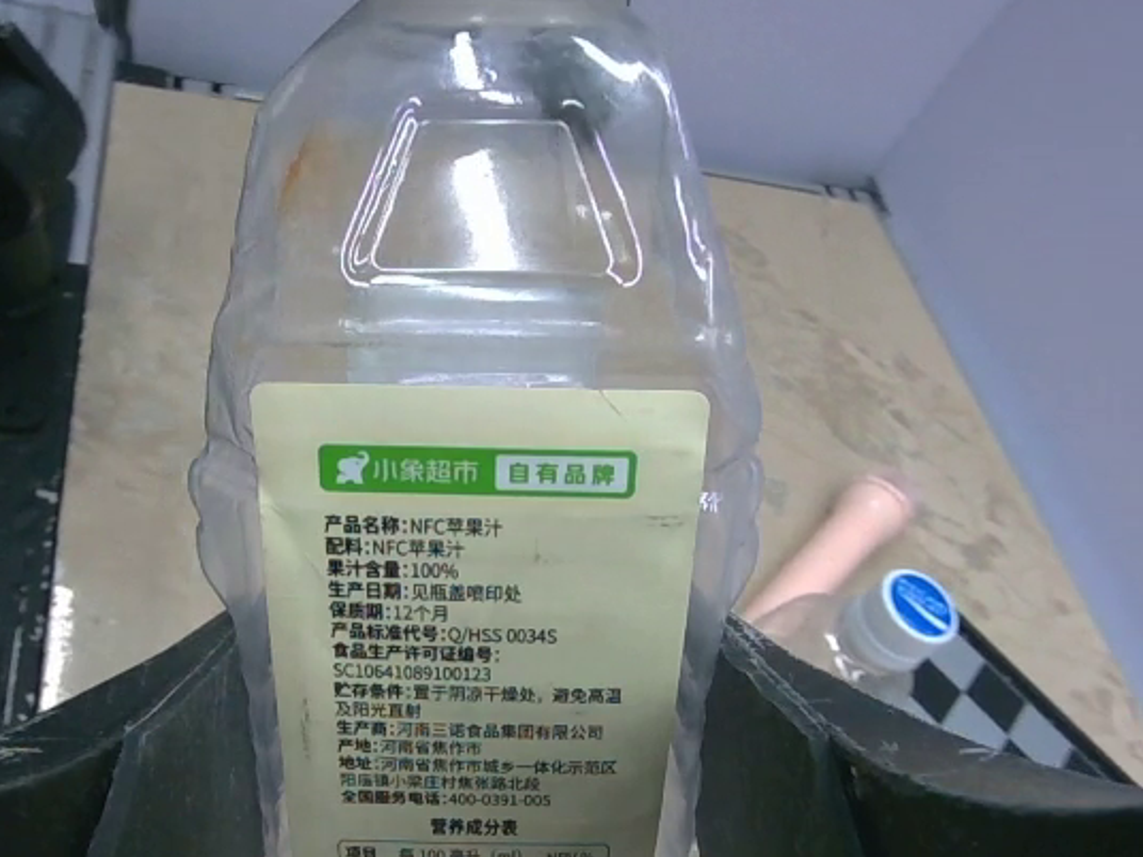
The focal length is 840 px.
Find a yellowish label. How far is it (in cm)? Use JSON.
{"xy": [480, 551], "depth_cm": 9.6}
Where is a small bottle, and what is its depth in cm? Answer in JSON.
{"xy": [868, 640], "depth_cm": 29.5}
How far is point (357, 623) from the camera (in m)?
0.099
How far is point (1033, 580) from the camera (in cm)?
62.2
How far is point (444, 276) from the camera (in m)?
0.093
